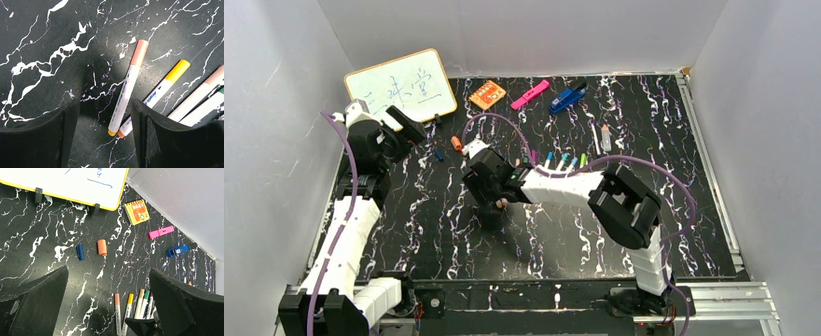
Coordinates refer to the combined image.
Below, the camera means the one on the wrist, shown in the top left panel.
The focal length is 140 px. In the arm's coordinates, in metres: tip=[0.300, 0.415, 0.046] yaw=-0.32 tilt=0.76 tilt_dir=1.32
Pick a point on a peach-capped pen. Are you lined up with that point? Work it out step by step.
Peach-capped pen: at (124, 101)
Going straight down, the gripper lands at: (106, 96)
Offset right in the image ≈ 0.023 m
Offset up in the image ≈ -0.005 m
Image right, in the arm's axes = (cos(yaw), sin(yaw)) = (cos(-0.32), sin(-0.32)) = (0.949, -0.315)
Image up, in the arm's axes = (-sin(yaw), cos(yaw)) = (0.315, 0.949)
Move = offset right × image right + offset up × image up = 0.023 × (0.949, -0.315) + (-0.005) × (0.315, 0.949) = (0.020, -0.012) m
Goal = tip + move = (0.300, 0.415) + (0.020, -0.012) = (0.320, 0.403) m
Length of the move = √(0.020² + (-0.012)²) = 0.023 m
Lined up (within 0.02 m)? 0.023 ≥ 0.02, so no
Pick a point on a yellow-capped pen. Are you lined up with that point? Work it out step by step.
Yellow-capped pen: at (159, 94)
Going straight down, the gripper lands at: (106, 96)
Offset right in the image ≈ 0.064 m
Offset up in the image ≈ 0.004 m
Image right, in the arm's axes = (cos(yaw), sin(yaw)) = (cos(-0.32), sin(-0.32)) = (0.949, -0.315)
Image up, in the arm's axes = (-sin(yaw), cos(yaw)) = (0.315, 0.949)
Move = offset right × image right + offset up × image up = 0.064 × (0.949, -0.315) + 0.004 × (0.315, 0.949) = (0.062, -0.016) m
Goal = tip + move = (0.300, 0.415) + (0.062, -0.016) = (0.362, 0.399) m
Length of the move = √(0.062² + (-0.016)²) = 0.064 m
Lined up (within 0.02 m)? 0.064 ≥ 0.02, so no
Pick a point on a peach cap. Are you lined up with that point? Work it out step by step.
Peach cap: at (140, 51)
Going straight down, the gripper lands at: (106, 96)
Offset right in the image ≈ 0.039 m
Offset up in the image ≈ 0.054 m
Image right, in the arm's axes = (cos(yaw), sin(yaw)) = (cos(-0.32), sin(-0.32)) = (0.949, -0.315)
Image up, in the arm's axes = (-sin(yaw), cos(yaw)) = (0.315, 0.949)
Move = offset right × image right + offset up × image up = 0.039 × (0.949, -0.315) + 0.054 × (0.315, 0.949) = (0.054, 0.039) m
Goal = tip + move = (0.300, 0.415) + (0.054, 0.039) = (0.354, 0.454) m
Length of the move = √(0.054² + 0.039²) = 0.067 m
Lined up (within 0.02 m)? 0.067 ≥ 0.02, so no
